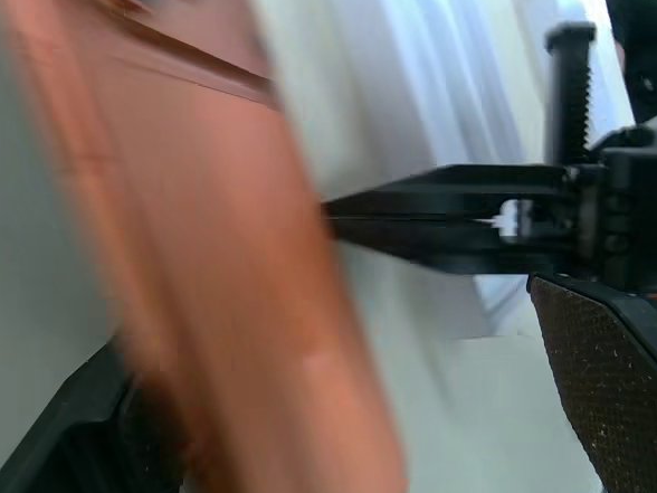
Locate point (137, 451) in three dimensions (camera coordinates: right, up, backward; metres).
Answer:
(-0.027, -0.029, -0.063)

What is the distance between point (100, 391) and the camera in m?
0.063

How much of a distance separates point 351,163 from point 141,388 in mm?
115

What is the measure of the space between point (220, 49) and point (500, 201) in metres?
0.089

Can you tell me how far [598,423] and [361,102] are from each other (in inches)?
5.35

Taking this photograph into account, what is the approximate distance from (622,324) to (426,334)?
109 millimetres

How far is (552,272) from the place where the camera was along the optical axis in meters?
0.134

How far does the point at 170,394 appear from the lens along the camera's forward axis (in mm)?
68

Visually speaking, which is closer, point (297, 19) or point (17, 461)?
point (17, 461)

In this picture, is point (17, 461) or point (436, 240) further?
point (436, 240)

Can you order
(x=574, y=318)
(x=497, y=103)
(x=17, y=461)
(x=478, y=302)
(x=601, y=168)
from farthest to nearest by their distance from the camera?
(x=497, y=103) > (x=478, y=302) > (x=601, y=168) > (x=574, y=318) > (x=17, y=461)

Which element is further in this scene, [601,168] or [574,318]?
[601,168]

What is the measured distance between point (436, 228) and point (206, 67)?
0.244ft

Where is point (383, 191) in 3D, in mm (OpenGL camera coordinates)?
(16, 16, -127)

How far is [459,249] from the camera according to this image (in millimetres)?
130

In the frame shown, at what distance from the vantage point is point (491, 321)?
7.19 inches

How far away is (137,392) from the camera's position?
65 mm

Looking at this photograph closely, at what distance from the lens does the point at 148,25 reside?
8.4 cm

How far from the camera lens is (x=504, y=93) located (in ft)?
0.874

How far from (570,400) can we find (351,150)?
0.111m

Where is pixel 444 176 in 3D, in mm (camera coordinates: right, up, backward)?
(34, 20, -127)

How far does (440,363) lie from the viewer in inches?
6.98

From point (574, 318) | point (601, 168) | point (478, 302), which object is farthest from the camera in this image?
point (478, 302)
